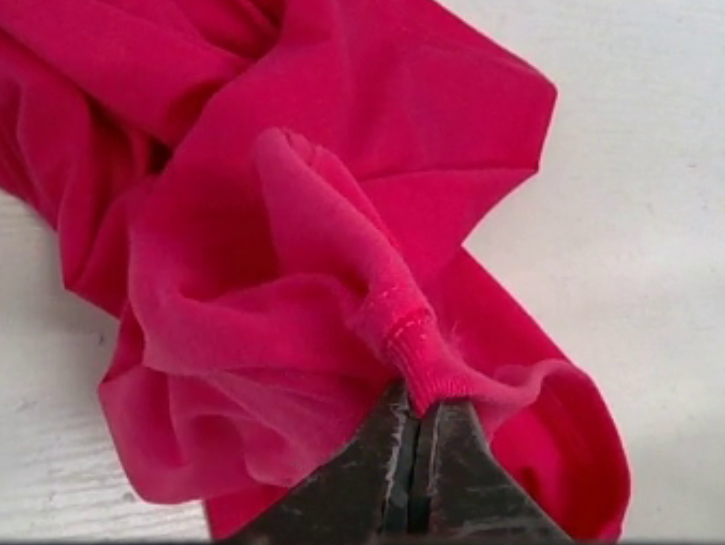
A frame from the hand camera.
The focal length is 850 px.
How far off is the spot at pixel x=421, y=473 from whoever took this picture? Report lengths in millimeters. Leave out the unit.
Answer:
101
Say the depth of the spot at pixel x=633, y=408. Report lengths in millimeters. Leave out the unit.
Answer:
382
How far off is the spot at pixel x=633, y=408 from the spot at pixel x=616, y=352? Report lengths in millimeters. Leave out the unit.
Answer:
29
the depth at the spot at pixel x=524, y=48? Report lengths in millimeters. Leave out the unit.
Answer:
353
Using depth, how far is the spot at pixel x=704, y=507 from the spot at pixel x=421, y=473? Report lengths in millimeters. Leave out the unit.
Answer:
354
Now find how far the spot at pixel x=524, y=48 is from the spot at pixel x=303, y=5. Report lengths in millimeters. Leave out the unit.
Answer:
110
For this image, determine the depth of the spot at pixel x=303, y=5. Report lengths in millimeters. Leave out the unit.
Answer:
287
